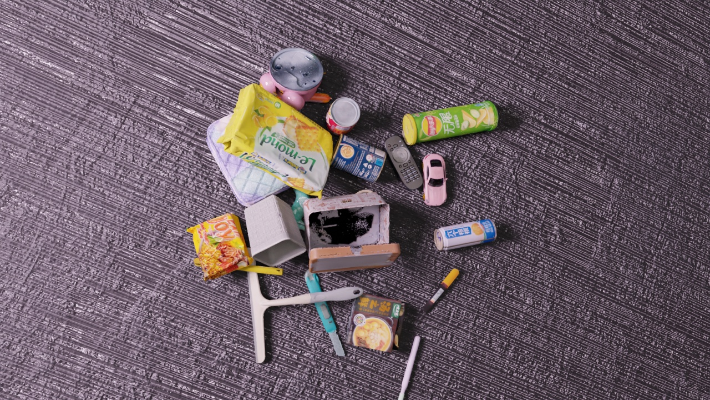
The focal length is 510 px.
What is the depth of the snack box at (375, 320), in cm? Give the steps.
Opposite edges: (349, 317), (401, 328)
Actual span across the view ≈ 11.9 cm
Apparent span = √((401 − 349)² + (328 − 317)²) = 53 px
Distance from the camera = focal length × actual span ÷ apparent span = 510 × 11.9 ÷ 53 = 114.5 cm
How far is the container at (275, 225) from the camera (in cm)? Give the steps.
Opposite edges: (259, 201), (283, 262)
Actual span across the view ≈ 13.7 cm
Apparent span = √((283 − 259)² + (262 − 201)²) = 66 px
Distance from the camera = focal length × actual span ÷ apparent span = 510 × 13.7 ÷ 66 = 105.9 cm
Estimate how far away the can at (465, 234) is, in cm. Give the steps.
Opposite edges: (434, 240), (495, 228)
Actual span across the view ≈ 14.5 cm
Apparent span = √((495 − 434)² + (240 − 228)²) = 62 px
Distance from the camera = focal length × actual span ÷ apparent span = 510 × 14.5 ÷ 62 = 119.3 cm
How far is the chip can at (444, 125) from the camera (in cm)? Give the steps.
Opposite edges: (402, 130), (498, 114)
Actual span across the view ≈ 22.6 cm
Apparent span = √((498 − 402)² + (130 − 114)²) = 97 px
Distance from the camera = focal length × actual span ÷ apparent span = 510 × 22.6 ÷ 97 = 118.8 cm
